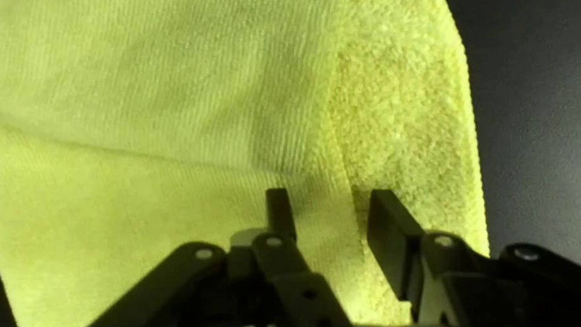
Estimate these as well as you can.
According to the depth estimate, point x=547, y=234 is 179 millimetres from the camera.
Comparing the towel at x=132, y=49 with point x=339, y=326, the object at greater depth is the towel at x=132, y=49.
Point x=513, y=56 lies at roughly 166 millimetres from the camera.
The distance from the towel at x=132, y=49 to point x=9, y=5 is 46 millimetres.
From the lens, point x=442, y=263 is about 121 millimetres away.
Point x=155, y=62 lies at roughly 156 millimetres from the camera.
